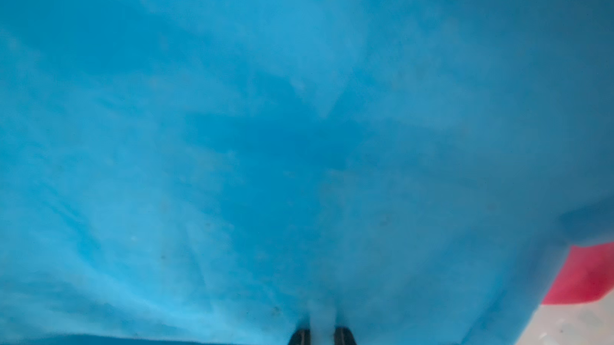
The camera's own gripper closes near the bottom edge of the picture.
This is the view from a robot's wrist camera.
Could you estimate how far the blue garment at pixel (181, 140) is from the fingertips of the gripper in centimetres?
Around 8.0 cm
